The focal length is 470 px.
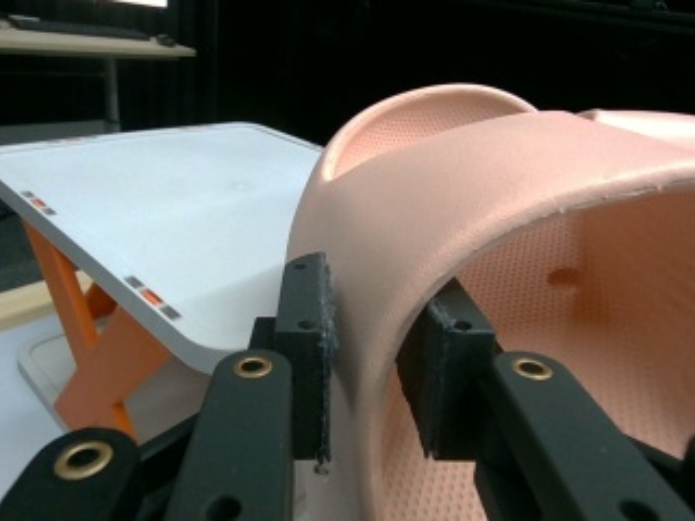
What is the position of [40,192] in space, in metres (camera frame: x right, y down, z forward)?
(-0.170, -0.038, 0.250)

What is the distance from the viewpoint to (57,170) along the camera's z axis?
0.921 feet

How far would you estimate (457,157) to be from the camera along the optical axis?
9.7 cm

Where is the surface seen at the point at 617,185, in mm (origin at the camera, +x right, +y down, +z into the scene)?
(44, -12, 80)

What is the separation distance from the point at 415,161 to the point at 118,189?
0.226 m

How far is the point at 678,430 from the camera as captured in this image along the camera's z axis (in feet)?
0.475

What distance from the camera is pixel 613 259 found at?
0.171 meters

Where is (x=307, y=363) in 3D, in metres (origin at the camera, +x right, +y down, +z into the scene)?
(-0.006, 0.016, 0.075)

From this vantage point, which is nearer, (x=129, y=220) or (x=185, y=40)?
(x=129, y=220)

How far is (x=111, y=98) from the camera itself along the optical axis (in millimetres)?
1879

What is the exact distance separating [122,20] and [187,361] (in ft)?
6.774

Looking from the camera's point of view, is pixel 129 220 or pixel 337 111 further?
pixel 337 111

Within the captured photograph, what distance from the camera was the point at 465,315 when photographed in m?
0.076

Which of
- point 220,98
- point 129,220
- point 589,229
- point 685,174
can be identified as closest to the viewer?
point 685,174

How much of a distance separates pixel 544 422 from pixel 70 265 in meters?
0.243

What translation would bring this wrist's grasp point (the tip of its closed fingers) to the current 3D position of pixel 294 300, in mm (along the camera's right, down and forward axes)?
(-13, 0, -30)

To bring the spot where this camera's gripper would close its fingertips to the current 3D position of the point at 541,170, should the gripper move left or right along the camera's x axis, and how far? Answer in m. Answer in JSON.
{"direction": "right", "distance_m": 0.031}

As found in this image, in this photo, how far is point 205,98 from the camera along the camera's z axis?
253.7cm

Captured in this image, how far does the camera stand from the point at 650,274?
15.5 centimetres

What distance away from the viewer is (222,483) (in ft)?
0.158

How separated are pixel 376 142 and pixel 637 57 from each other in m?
1.200

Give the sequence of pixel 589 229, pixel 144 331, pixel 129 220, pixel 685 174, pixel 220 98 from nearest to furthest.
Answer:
pixel 685 174 < pixel 589 229 < pixel 144 331 < pixel 129 220 < pixel 220 98

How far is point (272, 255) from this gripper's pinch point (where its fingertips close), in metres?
0.132

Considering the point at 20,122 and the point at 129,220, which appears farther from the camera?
the point at 20,122

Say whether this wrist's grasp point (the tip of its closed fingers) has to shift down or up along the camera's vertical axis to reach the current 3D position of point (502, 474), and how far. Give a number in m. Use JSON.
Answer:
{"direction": "down", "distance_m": 0.023}

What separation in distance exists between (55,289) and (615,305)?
262mm
